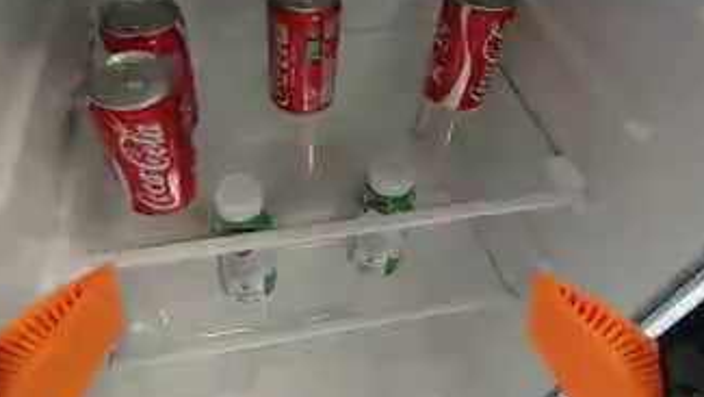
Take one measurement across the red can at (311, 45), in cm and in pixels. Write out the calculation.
Actual span ≈ 5.2 cm
Edge pixels: (269, 45), (336, 45)
Span in the image = 336 − 269 = 67 px
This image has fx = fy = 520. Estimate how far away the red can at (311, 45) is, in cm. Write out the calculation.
Distance = focal length × actual span / span in the image = 520 × 5.2 / 67 = 40.4 cm
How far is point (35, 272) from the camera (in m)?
0.319
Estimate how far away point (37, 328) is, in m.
0.139
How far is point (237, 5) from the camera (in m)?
0.511
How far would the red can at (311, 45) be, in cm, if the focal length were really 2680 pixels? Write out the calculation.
Distance = focal length × actual span / span in the image = 2680 × 5.2 / 67 = 208.0 cm
